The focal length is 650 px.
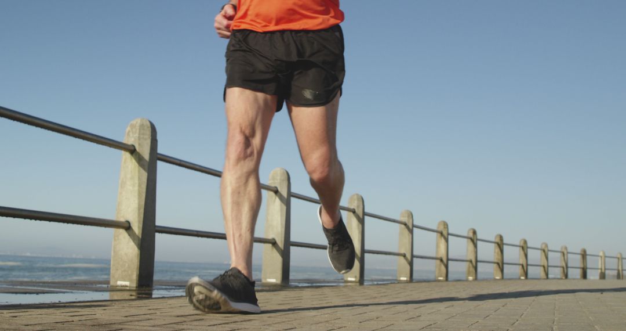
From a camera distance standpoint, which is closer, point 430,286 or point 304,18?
point 304,18

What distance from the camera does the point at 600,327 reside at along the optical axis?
8.22ft

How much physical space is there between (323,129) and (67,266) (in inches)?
2217

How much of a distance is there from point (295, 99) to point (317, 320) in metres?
0.99

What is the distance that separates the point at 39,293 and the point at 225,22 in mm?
1586

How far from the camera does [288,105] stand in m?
2.96

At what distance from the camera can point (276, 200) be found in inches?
248

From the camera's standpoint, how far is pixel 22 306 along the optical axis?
2.47 metres

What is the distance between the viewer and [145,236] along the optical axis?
4109 millimetres

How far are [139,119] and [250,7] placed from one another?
5.02 ft

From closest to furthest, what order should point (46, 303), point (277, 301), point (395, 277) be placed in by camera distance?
point (46, 303), point (277, 301), point (395, 277)

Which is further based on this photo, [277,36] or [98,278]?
[98,278]

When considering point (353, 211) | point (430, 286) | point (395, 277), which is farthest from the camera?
point (395, 277)

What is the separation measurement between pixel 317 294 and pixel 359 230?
13.4 feet

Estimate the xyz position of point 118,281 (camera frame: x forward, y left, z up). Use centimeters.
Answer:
(408, 123, -73)

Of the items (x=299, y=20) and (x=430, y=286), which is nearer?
(x=299, y=20)

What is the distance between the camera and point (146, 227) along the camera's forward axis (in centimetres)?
413

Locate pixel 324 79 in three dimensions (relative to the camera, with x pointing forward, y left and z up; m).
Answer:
(2.89, -0.05, 0.38)

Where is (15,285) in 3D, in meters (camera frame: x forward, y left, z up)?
(3.61, 1.66, -0.67)

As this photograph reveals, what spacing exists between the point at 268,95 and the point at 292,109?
13 centimetres

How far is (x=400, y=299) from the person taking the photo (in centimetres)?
402

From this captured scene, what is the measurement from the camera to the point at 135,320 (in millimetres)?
2219

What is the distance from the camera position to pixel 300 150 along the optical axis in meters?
3.00
